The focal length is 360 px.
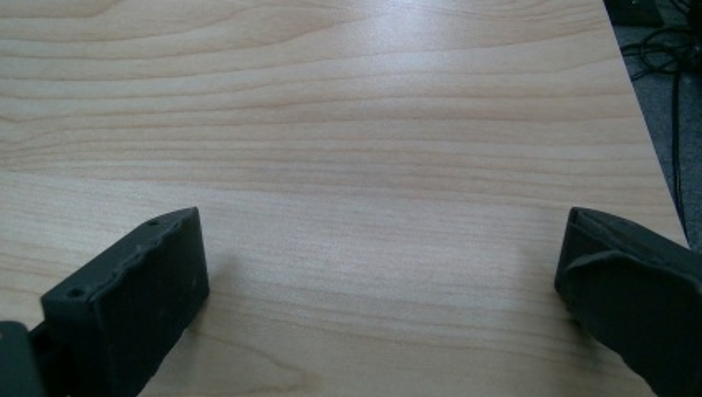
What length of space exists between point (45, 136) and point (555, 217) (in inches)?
6.48

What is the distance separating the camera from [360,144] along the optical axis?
4.61 inches

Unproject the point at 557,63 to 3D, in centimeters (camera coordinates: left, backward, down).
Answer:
(-7.6, -13.2, -5.0)

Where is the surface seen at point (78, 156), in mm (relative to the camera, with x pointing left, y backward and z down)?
(88, -116, -14)

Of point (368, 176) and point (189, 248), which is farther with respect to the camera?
point (368, 176)

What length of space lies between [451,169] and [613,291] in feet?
0.18

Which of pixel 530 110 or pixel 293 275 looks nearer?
pixel 293 275

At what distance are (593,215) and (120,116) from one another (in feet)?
0.47

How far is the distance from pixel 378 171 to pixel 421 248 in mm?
28

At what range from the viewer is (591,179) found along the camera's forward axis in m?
0.11

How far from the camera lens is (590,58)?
0.13 meters

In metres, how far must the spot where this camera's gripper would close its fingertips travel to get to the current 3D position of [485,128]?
0.05

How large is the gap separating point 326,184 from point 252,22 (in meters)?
0.08

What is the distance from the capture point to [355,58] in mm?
134

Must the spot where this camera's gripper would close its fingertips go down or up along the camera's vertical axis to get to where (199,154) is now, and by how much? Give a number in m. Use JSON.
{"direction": "up", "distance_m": 0.021}

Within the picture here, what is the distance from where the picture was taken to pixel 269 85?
0.13 meters

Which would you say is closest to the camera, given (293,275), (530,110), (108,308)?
(108,308)

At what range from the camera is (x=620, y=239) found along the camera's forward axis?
0.225 ft

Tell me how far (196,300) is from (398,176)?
0.07 metres

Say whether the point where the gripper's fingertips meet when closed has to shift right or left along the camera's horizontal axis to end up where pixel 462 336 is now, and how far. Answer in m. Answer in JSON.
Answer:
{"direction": "right", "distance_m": 0.020}

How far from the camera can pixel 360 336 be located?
91 mm

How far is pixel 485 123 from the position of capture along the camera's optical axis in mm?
120

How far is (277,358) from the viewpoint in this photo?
0.09 m

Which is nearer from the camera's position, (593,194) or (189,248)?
(189,248)

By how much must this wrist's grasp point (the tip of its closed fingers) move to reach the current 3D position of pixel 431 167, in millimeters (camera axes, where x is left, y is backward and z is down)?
(-17, -1, -16)

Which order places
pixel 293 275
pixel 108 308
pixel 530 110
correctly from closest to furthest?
pixel 108 308 < pixel 293 275 < pixel 530 110

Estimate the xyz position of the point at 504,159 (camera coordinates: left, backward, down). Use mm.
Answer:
(-49, -114, -12)
